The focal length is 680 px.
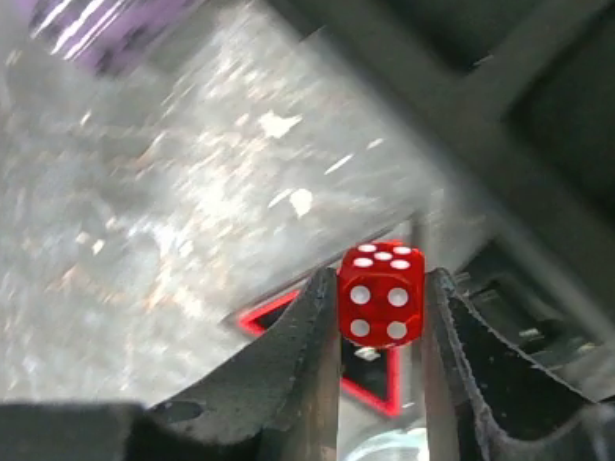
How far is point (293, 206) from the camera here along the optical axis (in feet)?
0.715

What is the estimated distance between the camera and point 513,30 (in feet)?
0.463

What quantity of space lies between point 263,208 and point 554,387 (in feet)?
0.492

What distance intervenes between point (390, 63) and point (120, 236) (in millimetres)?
124

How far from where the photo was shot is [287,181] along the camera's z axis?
0.216m

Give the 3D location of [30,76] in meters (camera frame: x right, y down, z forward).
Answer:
(-0.088, -0.050, 0.229)

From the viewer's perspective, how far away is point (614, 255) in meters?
0.145

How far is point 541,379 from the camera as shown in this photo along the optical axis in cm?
8.2

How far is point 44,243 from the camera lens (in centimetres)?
24.2

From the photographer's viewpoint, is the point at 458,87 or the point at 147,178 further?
the point at 147,178

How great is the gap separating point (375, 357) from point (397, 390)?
0.013 metres

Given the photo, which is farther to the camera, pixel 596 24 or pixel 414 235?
pixel 414 235

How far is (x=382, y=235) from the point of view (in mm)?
211

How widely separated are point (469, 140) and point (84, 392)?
6.80 inches

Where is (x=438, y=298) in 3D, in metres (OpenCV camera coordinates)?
(0.023, 0.012, 0.119)

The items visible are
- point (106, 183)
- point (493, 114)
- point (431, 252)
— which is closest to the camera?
point (493, 114)

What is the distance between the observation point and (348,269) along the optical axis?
140 mm

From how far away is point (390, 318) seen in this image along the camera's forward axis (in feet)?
0.445

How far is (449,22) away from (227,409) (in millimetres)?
122

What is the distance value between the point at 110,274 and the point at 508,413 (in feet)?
0.621

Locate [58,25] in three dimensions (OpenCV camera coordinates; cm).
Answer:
(-6.3, -5.3, 18.1)

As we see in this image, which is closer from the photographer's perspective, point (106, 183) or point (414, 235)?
point (414, 235)

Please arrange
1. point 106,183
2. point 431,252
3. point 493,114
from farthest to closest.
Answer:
point 106,183 > point 431,252 > point 493,114
